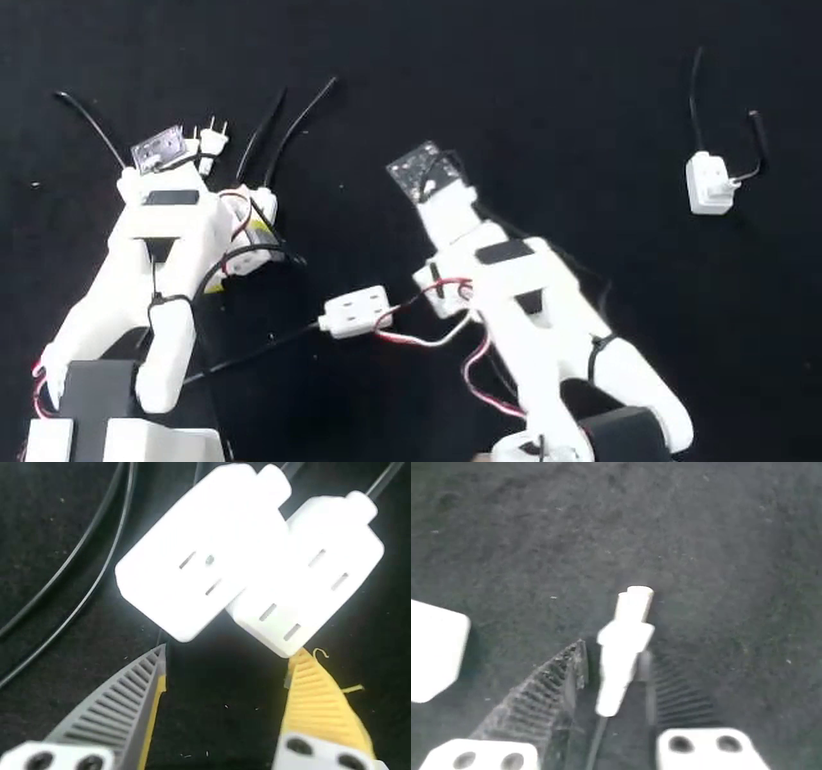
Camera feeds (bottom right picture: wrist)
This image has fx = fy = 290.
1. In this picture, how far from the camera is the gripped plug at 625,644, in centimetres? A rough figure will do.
11 cm
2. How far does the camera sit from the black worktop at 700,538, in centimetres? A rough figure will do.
12 cm
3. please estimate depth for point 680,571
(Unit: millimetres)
119 mm
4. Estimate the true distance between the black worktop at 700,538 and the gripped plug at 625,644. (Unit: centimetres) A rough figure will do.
5 cm
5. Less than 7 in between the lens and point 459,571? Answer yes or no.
yes
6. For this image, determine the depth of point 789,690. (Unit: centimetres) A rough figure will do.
13 cm
